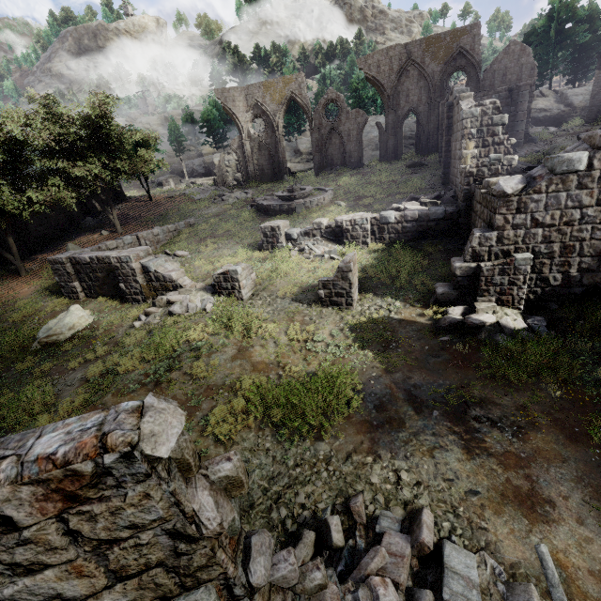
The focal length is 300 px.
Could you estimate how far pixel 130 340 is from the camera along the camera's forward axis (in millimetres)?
10961

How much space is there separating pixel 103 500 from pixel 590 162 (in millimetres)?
11609

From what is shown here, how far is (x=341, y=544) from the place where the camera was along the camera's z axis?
16.4ft

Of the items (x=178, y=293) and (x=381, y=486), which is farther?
(x=178, y=293)

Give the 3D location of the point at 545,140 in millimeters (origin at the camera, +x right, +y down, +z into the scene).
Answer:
(19766, -12937, 24281)

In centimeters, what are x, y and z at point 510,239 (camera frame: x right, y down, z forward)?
(634, -183, 907)

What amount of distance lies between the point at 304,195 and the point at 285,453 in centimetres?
2022

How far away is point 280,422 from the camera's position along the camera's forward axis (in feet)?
25.0

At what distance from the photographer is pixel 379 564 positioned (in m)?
4.48

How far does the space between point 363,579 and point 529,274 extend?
367 inches

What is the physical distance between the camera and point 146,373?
873 centimetres

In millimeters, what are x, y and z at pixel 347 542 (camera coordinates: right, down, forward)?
(812, 4140, 5145)

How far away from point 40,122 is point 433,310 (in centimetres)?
2633

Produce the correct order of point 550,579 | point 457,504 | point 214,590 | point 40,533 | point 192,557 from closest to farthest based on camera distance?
1. point 40,533
2. point 192,557
3. point 214,590
4. point 550,579
5. point 457,504

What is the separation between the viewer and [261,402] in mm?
7766

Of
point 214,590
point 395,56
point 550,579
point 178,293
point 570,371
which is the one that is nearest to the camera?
point 214,590

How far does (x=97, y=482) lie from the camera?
182cm

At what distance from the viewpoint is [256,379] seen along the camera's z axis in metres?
8.55

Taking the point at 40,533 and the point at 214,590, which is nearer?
the point at 40,533

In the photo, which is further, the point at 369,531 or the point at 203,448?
the point at 203,448

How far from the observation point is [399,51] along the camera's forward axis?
91.9 ft

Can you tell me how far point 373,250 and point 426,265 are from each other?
2.78 m

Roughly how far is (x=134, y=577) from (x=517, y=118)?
3029cm
